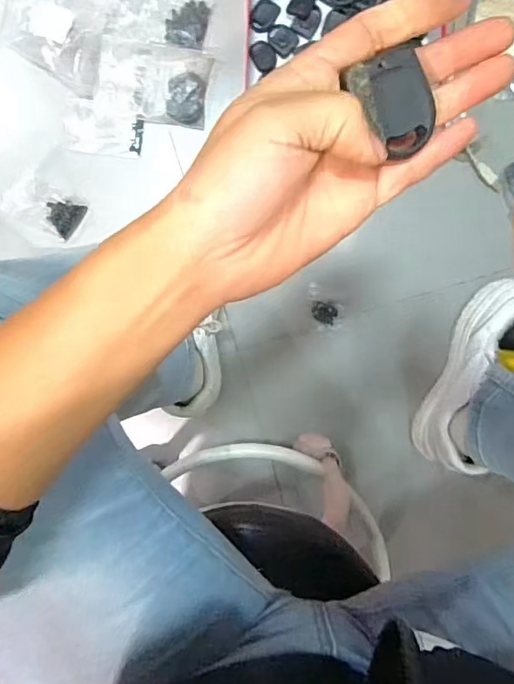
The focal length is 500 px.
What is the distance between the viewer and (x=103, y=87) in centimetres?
60.5

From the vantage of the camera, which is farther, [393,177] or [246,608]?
[246,608]

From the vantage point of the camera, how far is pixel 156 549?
0.331 metres

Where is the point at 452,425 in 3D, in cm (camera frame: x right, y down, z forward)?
(22.2, 9.2, 59.0)

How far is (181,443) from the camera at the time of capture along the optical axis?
689mm

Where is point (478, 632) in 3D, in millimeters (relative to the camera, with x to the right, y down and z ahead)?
(143, 186, 349)

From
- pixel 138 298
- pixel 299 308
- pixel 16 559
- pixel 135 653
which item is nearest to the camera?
pixel 138 298

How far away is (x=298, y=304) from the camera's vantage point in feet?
2.228

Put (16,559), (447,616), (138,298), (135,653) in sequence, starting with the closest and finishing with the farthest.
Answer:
(138,298)
(16,559)
(135,653)
(447,616)

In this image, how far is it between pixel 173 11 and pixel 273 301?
39.7 centimetres

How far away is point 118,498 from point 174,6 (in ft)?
1.971

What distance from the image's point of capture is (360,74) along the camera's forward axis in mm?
179

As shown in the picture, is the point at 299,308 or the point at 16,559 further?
the point at 299,308

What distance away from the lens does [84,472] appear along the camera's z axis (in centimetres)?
28.3

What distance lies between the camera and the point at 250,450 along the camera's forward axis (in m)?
0.601

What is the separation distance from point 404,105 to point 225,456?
478mm

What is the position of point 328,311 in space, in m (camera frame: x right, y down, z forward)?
(0.094, -0.043, 0.662)

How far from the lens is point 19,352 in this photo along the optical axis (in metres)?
0.186

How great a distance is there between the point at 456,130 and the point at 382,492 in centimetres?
58.3

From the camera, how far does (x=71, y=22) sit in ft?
1.881

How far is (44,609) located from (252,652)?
5.63 inches

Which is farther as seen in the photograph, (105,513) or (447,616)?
(447,616)

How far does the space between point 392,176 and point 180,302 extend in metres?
0.099
